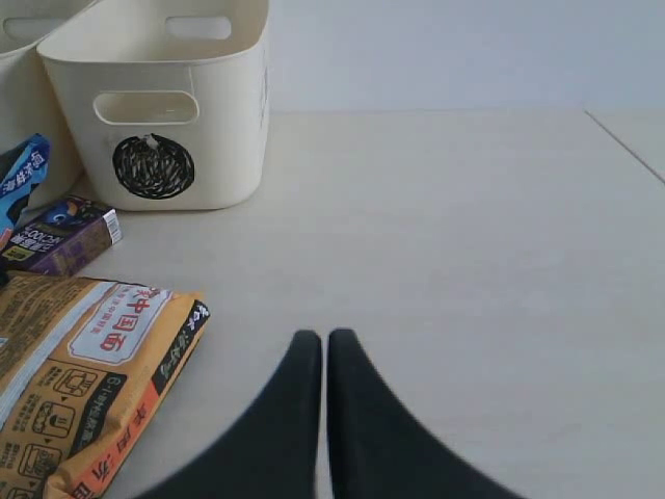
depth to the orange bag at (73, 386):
26.6 centimetres
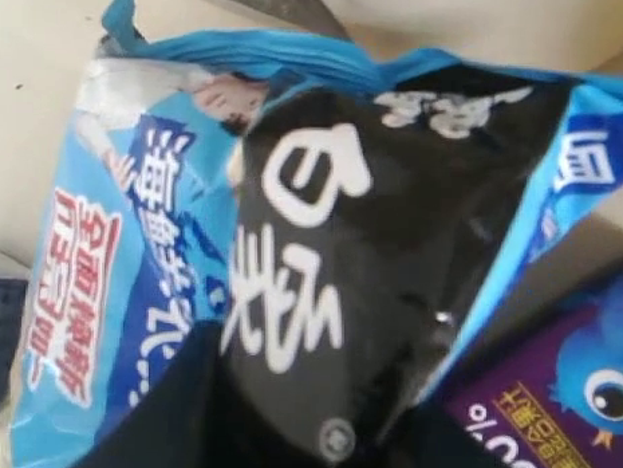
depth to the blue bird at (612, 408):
12.4 centimetres
